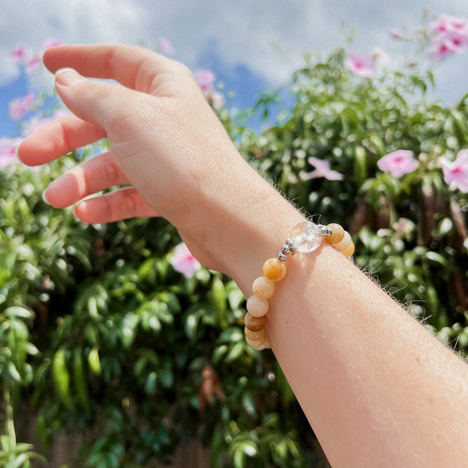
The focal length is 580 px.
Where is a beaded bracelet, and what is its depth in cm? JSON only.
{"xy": [277, 272], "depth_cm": 24.0}
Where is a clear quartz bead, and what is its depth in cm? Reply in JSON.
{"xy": [306, 237], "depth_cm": 24.5}
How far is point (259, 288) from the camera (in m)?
0.242
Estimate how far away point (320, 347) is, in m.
0.226
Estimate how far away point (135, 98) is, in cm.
28.6
